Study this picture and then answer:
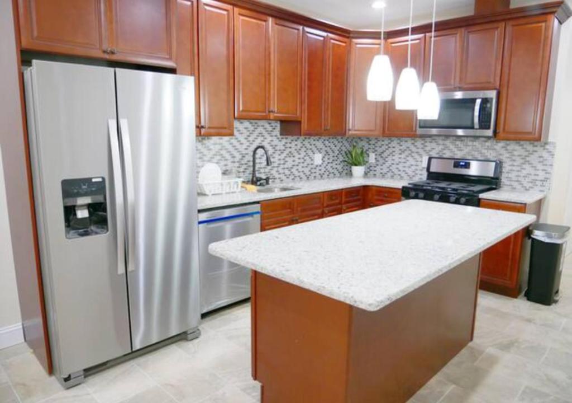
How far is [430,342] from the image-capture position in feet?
7.50

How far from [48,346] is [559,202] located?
4712 mm

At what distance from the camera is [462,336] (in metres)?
2.66

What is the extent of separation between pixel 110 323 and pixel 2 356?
871 mm

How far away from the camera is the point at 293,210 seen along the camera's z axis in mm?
3598

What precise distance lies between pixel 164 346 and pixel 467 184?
3184 mm

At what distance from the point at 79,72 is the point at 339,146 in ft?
11.0

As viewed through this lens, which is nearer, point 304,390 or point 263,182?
point 304,390

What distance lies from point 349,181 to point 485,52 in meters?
1.79

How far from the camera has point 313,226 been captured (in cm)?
224

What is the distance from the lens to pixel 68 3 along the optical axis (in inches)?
85.8

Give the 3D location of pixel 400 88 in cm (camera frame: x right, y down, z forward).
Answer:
(59, -58, 205)

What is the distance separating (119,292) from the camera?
2.37 meters

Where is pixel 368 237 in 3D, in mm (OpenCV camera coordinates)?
(418, 180, 2029)

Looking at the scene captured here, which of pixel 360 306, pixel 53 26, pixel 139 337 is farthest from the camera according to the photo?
pixel 139 337

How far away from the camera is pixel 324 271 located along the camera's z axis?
4.99 ft

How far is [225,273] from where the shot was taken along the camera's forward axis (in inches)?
123

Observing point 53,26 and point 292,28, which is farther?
point 292,28

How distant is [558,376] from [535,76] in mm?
2434

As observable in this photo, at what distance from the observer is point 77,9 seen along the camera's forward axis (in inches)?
87.6

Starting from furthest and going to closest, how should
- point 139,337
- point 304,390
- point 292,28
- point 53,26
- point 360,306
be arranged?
1. point 292,28
2. point 139,337
3. point 53,26
4. point 304,390
5. point 360,306

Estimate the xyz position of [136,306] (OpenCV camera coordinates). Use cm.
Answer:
(-92, 65, 247)
